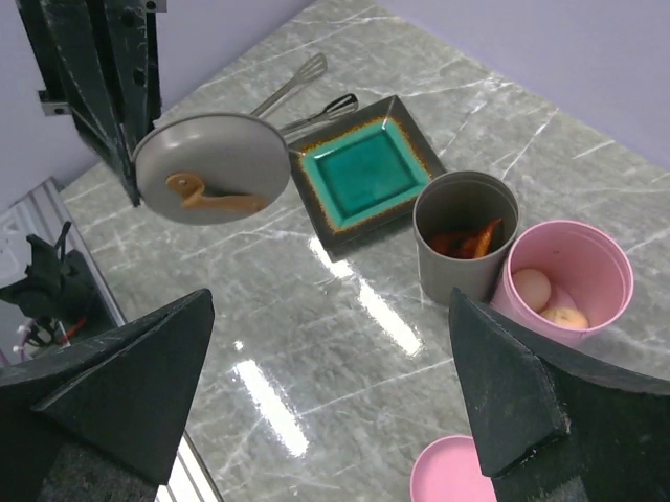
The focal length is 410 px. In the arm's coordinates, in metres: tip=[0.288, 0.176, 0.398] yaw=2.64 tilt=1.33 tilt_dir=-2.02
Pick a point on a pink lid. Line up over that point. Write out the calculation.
Pink lid: at (447, 475)
Spot straight below the gripper: (407, 403)
Gap right in the image: about 0.039 m
Gap up in the image: about -0.075 m
Image right, in the arm's axes = (cos(yaw), sin(yaw)) = (cos(2.64), sin(2.64)) = (-0.877, 0.481)
Image up, in the arm's axes = (-sin(yaw), cos(yaw)) = (-0.481, -0.877)
Move = gap right * image right + gap up * image up = 0.039 * (-0.877, 0.481) + (-0.075) * (-0.481, -0.877) = (0.002, 0.085) m
Goal = tip + move = (0.288, 0.176) + (0.002, 0.085) = (0.290, 0.261) m
Length of the move = sqrt(0.002^2 + 0.085^2) = 0.085 m
Lined up before moving (within 0.02 m)? 0.085 >= 0.02, so no
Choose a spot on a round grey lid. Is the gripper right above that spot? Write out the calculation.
Round grey lid: at (236, 152)
Spot straight below the gripper: (407, 403)
Gap right in the image: about -0.079 m
Gap up in the image: about 0.125 m
Image right, in the arm's axes = (cos(yaw), sin(yaw)) = (cos(2.64), sin(2.64)) = (-0.877, 0.481)
Image up, in the arm's axes = (-sin(yaw), cos(yaw)) = (-0.481, -0.877)
Move = gap right * image right + gap up * image up = -0.079 * (-0.877, 0.481) + 0.125 * (-0.481, -0.877) = (0.009, -0.148) m
Goal = tip + move = (0.288, 0.176) + (0.009, -0.148) = (0.297, 0.028) m
Length of the move = sqrt(0.009^2 + (-0.148)^2) = 0.148 m
Lined up (within 0.02 m)? 0.148 >= 0.02, so no
